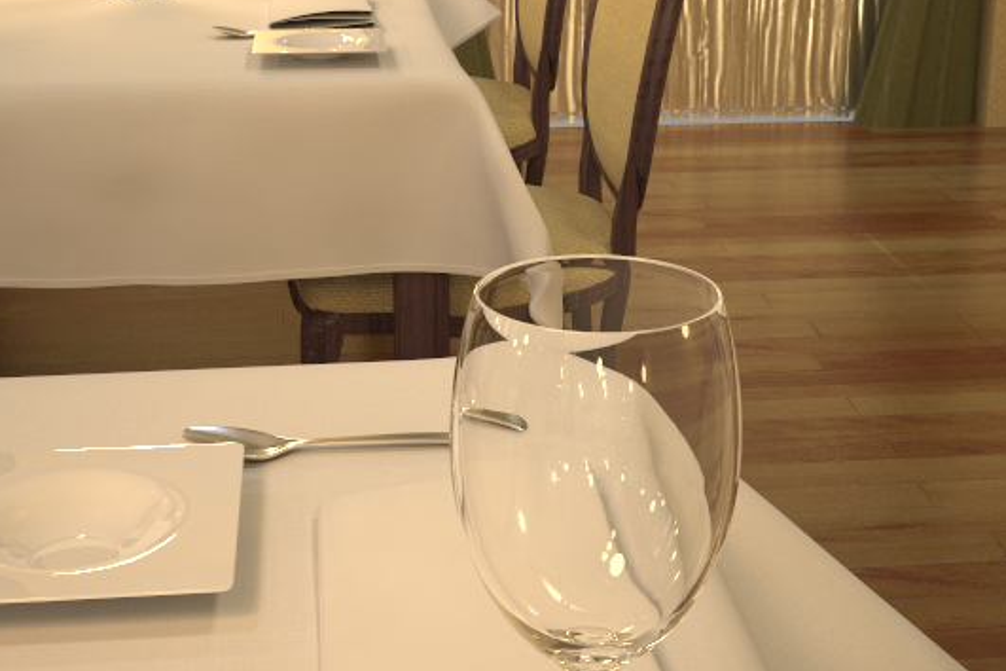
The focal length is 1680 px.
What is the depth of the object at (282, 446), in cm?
93.5
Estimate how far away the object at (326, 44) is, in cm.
207.0
